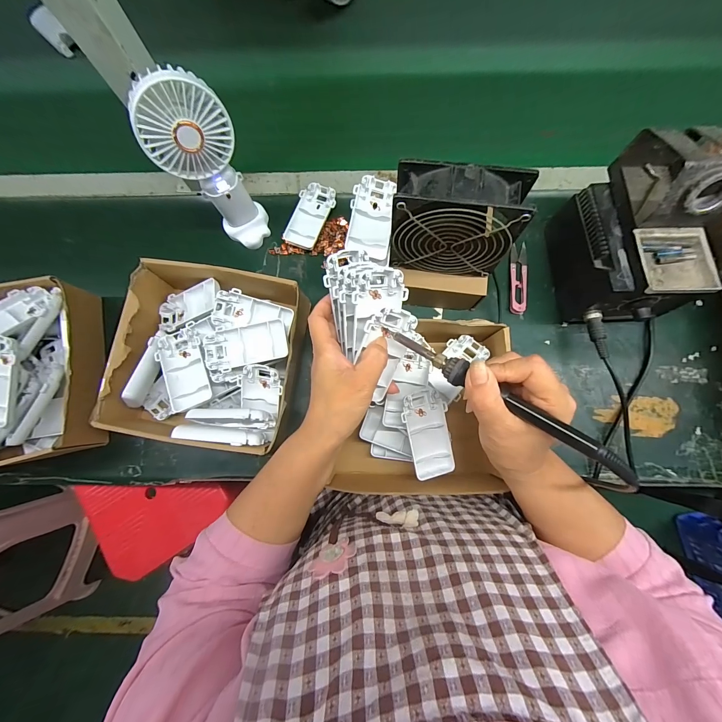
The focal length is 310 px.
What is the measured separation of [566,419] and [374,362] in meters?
0.150

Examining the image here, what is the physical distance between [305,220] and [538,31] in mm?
607

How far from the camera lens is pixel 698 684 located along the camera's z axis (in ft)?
0.533

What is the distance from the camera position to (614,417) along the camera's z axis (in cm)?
38.1

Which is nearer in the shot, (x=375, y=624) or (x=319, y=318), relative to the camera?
(x=375, y=624)

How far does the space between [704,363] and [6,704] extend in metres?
2.028

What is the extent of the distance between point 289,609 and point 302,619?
0.045ft

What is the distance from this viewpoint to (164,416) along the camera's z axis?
385mm

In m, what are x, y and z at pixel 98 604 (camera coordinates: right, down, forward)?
(-0.958, 0.891, 1.122)

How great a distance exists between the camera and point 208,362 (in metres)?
0.345

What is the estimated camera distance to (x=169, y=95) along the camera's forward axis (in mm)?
271

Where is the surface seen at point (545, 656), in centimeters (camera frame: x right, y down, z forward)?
(11.1, 17.8, 18.5)

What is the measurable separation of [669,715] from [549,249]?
1.458 feet

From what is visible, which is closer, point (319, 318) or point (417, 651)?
point (417, 651)

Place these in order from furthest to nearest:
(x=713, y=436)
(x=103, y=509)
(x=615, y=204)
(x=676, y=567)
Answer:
(x=103, y=509) → (x=713, y=436) → (x=615, y=204) → (x=676, y=567)

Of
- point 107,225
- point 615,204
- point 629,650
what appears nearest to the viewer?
point 629,650

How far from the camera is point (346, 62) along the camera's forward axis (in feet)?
1.991

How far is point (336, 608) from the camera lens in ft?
0.709

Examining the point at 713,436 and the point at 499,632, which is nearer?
the point at 499,632

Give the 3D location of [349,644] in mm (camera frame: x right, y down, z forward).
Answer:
(-7, 178, 192)

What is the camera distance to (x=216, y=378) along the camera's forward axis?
1.132 feet

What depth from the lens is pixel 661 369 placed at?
15.36 inches

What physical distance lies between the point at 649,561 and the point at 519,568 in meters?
0.139
